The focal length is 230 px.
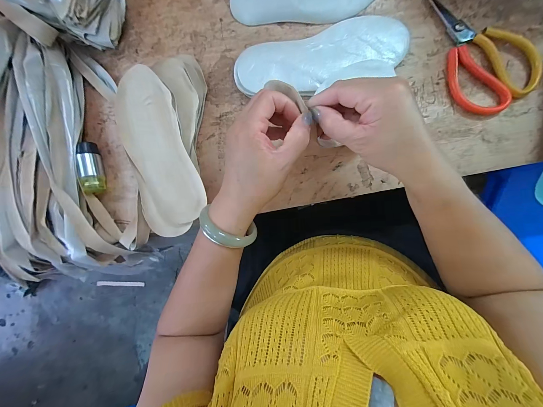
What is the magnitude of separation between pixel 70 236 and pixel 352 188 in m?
0.440

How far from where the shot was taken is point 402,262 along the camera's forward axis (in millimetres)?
331

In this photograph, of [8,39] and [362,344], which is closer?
[362,344]

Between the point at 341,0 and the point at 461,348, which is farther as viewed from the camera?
the point at 341,0

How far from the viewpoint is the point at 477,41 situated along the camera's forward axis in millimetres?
314

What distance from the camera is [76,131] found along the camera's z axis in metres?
0.375

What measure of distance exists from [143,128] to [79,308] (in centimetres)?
137.1

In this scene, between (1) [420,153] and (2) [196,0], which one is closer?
(1) [420,153]

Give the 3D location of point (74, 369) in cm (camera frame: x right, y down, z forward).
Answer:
(-102.5, 86.4, 120.6)

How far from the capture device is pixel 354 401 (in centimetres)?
16.6

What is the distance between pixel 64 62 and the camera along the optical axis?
14.84 inches

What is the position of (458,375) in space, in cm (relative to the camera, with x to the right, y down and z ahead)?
(13.3, 12.2, 16.4)

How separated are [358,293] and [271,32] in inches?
15.43

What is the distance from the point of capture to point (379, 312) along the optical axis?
0.720ft

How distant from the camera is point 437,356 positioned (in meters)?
0.174

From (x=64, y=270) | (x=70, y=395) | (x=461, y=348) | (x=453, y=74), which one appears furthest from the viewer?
(x=70, y=395)

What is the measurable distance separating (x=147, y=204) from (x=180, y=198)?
0.181 feet

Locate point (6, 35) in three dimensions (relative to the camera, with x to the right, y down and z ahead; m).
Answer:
(-0.399, -0.253, 0.349)

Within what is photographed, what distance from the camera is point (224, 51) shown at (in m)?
0.369

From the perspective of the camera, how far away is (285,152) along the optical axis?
0.716 feet

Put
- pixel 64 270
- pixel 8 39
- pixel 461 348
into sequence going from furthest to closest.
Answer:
pixel 64 270 > pixel 8 39 > pixel 461 348

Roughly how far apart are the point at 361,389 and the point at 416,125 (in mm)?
212

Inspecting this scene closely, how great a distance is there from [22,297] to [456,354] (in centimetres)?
186.6
